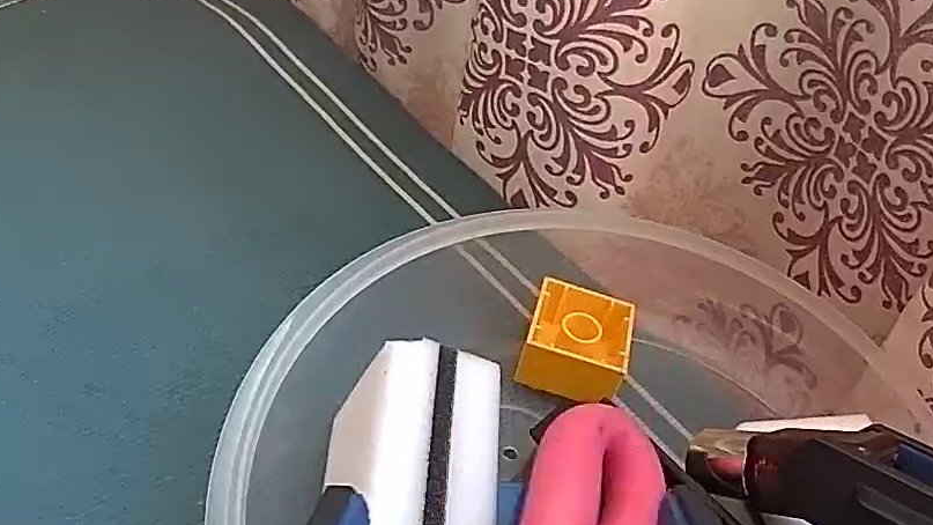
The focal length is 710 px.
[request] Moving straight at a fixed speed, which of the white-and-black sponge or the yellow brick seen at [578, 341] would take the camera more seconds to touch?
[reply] the yellow brick
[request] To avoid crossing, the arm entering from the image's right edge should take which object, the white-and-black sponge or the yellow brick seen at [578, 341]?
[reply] the yellow brick
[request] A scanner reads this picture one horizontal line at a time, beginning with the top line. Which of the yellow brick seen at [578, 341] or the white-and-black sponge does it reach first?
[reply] the yellow brick
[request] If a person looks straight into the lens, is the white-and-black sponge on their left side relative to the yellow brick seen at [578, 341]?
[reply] no
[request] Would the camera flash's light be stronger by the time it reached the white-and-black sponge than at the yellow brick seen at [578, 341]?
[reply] yes
